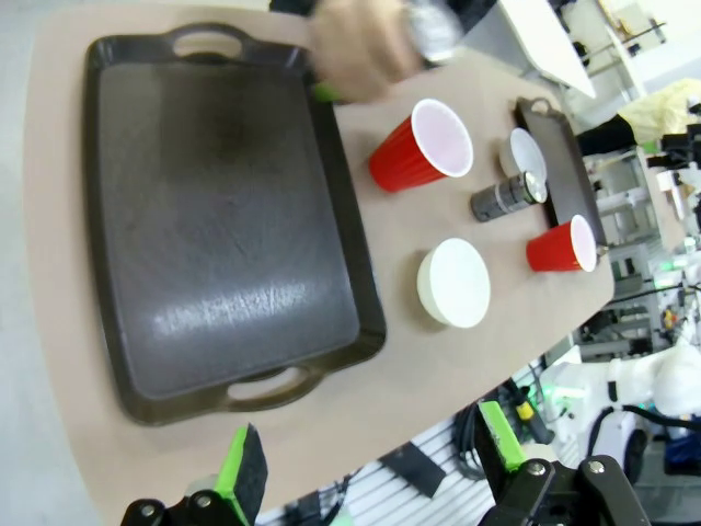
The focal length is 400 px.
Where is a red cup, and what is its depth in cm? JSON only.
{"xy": [429, 148], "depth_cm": 45.2}
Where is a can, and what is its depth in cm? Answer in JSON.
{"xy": [521, 191], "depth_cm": 53.3}
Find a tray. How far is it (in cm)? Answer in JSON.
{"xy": [234, 278], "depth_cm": 38.3}
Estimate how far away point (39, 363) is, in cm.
26.6
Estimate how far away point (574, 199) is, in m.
0.819
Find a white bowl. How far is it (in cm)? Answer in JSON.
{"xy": [454, 284], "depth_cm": 51.4}
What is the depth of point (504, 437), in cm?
10.7
